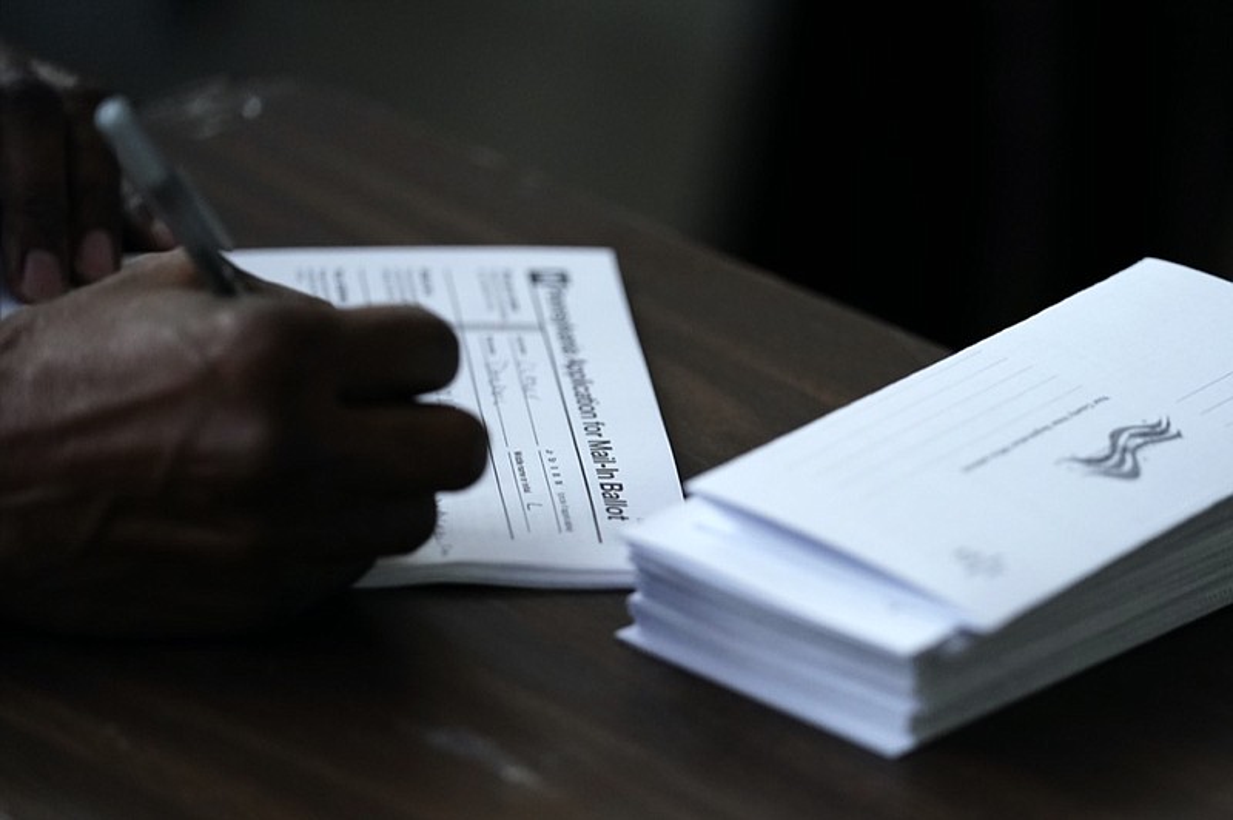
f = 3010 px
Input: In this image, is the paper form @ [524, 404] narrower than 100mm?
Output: no
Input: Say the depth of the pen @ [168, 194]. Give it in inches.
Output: Somewhere near 50in.
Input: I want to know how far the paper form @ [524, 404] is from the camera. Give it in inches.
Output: Roughly 58in from the viewpoint.
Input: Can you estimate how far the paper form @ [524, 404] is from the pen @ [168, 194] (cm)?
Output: About 27cm, straight-line.
